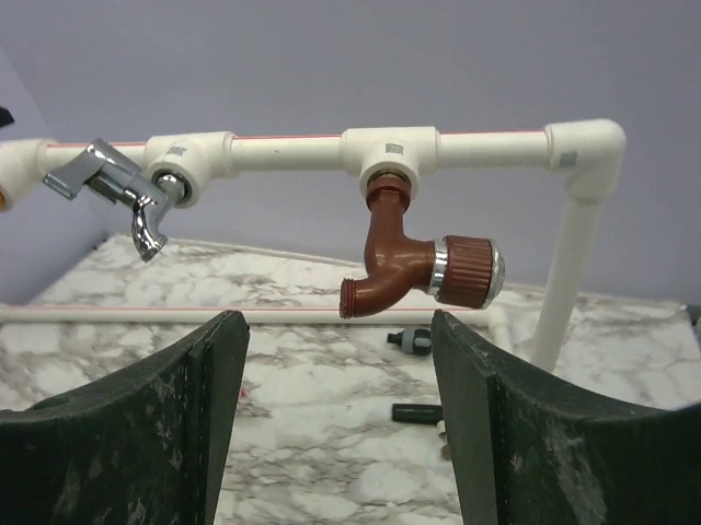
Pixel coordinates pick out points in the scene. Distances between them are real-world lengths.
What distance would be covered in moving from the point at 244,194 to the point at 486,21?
0.494 meters

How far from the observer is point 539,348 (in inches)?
15.07

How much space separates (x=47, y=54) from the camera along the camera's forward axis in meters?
0.735

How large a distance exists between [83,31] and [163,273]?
42.8 centimetres

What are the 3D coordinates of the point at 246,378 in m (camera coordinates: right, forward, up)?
(-0.155, 0.623, -0.165)

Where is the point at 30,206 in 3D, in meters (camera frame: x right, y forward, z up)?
(-0.633, 0.828, 0.116)

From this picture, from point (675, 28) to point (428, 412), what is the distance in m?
0.522

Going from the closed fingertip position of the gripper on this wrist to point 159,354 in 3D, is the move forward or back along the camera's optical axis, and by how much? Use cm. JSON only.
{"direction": "back", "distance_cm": 4.7}

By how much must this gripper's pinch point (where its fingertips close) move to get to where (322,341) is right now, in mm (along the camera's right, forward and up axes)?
(-43, 517, -99)

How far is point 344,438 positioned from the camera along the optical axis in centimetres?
53.9

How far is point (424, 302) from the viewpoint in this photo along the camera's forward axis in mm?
717

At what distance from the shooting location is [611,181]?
28.0cm

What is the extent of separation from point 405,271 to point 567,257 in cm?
18.1

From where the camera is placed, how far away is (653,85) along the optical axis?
1.662ft

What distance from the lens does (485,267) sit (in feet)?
0.687

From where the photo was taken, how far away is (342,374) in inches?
24.21

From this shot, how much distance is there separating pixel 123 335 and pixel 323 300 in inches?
13.33

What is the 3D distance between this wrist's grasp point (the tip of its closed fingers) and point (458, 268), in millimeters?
86

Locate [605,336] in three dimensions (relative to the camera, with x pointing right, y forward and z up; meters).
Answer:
(0.374, 0.633, -0.105)

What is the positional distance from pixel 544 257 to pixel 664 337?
20.1cm

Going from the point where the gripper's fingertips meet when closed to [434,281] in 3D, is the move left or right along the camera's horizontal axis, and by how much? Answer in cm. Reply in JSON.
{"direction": "right", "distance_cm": 4.6}

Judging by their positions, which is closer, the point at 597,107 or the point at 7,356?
the point at 597,107

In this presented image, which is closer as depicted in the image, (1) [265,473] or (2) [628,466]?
(2) [628,466]

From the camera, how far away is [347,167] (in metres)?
0.285

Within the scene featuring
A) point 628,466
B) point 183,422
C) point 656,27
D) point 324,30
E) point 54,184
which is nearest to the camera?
point 628,466

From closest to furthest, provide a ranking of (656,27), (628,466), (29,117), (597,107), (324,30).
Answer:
(628,466) < (656,27) < (597,107) < (324,30) < (29,117)

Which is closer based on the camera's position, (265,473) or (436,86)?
(265,473)
